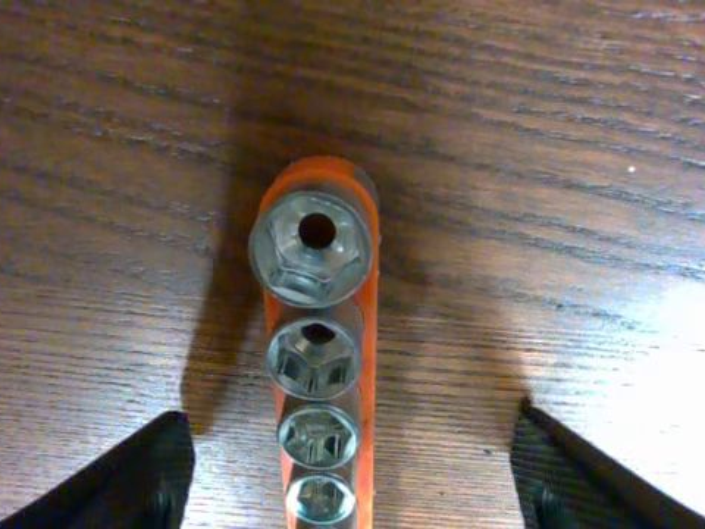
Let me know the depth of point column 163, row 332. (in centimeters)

9

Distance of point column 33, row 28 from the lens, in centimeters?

7

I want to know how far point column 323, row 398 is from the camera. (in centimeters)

7

